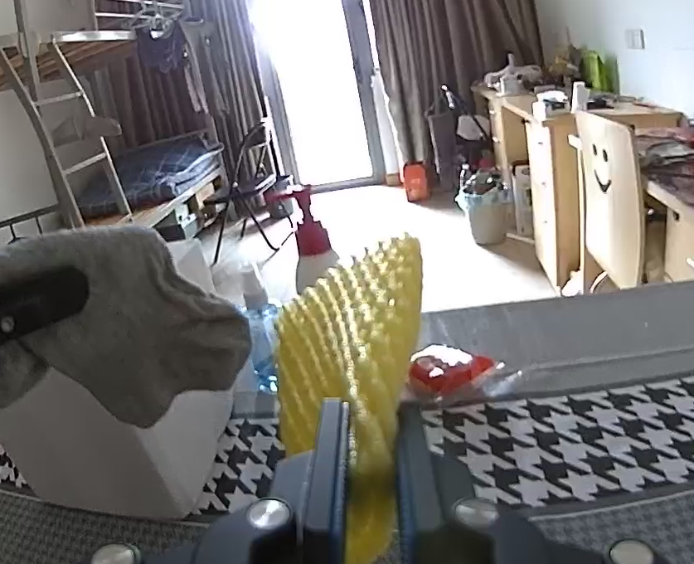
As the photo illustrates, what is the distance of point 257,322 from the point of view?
45.2cm

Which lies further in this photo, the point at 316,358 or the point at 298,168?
the point at 298,168

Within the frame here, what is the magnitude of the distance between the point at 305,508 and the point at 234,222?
3651 millimetres

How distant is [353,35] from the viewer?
140.39 inches

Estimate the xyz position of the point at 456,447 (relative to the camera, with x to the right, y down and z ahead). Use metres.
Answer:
(0.084, 0.128, 0.371)

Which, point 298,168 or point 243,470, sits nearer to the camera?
point 243,470

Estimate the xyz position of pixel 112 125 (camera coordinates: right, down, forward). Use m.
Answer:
(-0.989, -0.653, 1.903)

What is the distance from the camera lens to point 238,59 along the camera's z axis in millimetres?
3513

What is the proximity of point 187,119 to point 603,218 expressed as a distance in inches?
134.70

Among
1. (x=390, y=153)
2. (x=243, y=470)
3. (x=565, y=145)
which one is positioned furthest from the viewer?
(x=390, y=153)

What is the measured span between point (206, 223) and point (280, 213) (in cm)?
54.2

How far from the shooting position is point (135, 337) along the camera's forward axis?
0.201 meters

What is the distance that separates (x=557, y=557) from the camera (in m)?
0.067

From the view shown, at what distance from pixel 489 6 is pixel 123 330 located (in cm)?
383.2

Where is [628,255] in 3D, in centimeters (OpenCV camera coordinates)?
(63.9, -6.2, 102.8)

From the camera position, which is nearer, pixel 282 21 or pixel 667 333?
pixel 667 333

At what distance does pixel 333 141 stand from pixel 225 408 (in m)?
3.707

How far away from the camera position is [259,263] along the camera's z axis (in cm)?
292.6

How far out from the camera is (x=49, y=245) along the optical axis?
16.5cm

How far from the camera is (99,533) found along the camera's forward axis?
338 millimetres

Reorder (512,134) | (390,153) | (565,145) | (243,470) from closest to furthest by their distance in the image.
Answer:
1. (243,470)
2. (565,145)
3. (512,134)
4. (390,153)

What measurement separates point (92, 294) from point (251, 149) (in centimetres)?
295.8

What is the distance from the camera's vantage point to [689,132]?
114.0 centimetres
